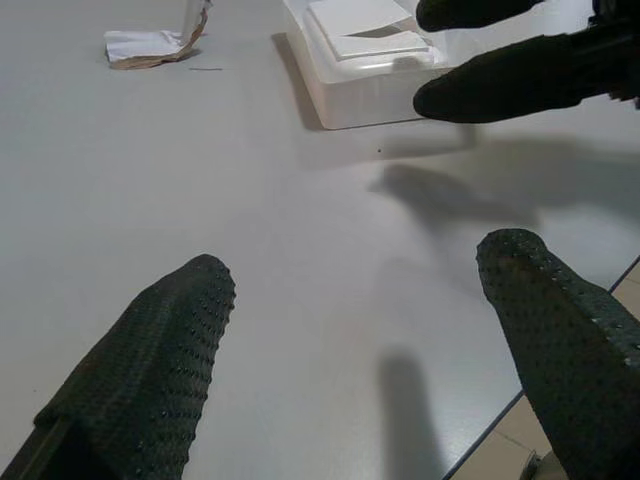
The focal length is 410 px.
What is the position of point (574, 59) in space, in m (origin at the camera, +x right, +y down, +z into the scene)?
(0.088, -0.064, 0.138)

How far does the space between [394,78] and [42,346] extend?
199 millimetres

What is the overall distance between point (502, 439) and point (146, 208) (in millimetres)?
166

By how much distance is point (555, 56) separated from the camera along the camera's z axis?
0.458ft

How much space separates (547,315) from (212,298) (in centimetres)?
6.6

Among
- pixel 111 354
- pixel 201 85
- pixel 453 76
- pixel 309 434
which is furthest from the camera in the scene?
pixel 201 85

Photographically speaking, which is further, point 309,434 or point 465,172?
point 465,172

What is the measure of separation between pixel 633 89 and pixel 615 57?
0.01 m

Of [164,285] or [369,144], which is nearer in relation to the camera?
[164,285]

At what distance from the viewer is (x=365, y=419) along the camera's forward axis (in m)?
0.13

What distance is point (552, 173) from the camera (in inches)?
8.05

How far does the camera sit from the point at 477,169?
206mm

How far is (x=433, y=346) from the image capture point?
14.4cm

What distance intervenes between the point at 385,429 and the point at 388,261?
6.6 cm

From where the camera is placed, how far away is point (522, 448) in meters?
0.12

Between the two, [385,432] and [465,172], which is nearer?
[385,432]

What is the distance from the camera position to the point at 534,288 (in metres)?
0.08

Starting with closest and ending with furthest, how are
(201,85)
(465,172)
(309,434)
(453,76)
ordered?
(309,434)
(453,76)
(465,172)
(201,85)

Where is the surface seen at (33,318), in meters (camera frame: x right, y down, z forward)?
(-0.104, 0.028, 0.147)

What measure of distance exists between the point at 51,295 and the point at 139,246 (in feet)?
0.12

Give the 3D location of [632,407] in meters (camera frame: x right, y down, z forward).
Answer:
(0.043, 0.022, 0.055)

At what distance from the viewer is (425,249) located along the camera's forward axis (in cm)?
17.2

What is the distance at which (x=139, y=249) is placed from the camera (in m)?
0.17
